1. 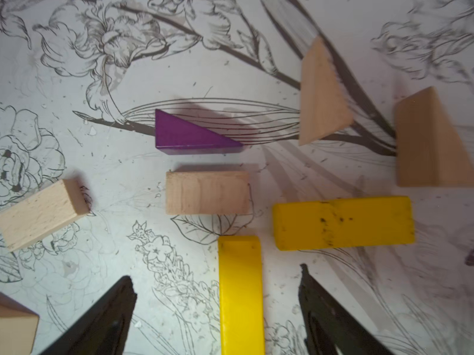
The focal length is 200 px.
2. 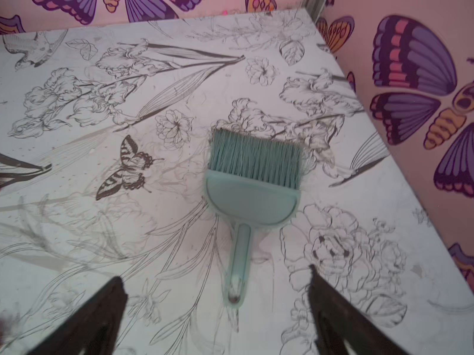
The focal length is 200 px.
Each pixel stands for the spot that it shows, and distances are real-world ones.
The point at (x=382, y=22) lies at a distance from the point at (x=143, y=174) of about 42.5 cm.
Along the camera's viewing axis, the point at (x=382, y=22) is 33.8 cm out.
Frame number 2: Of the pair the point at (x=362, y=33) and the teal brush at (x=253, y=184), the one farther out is the point at (x=362, y=33).
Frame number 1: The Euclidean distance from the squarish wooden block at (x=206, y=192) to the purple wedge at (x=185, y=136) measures 4.0 cm.
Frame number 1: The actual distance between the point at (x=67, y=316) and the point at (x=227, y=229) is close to 14.2 cm.
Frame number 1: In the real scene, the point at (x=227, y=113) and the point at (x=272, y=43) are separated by 6.5 cm, point to point.
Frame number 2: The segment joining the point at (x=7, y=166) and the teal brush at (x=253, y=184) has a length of 31.9 cm.
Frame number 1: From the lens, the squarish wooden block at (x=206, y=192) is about 14.3 cm away.
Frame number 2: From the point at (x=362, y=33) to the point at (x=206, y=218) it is 40.3 cm.
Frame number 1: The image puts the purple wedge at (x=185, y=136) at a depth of 12.8 cm.
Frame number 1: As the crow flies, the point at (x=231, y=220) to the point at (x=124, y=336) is 9.2 cm.
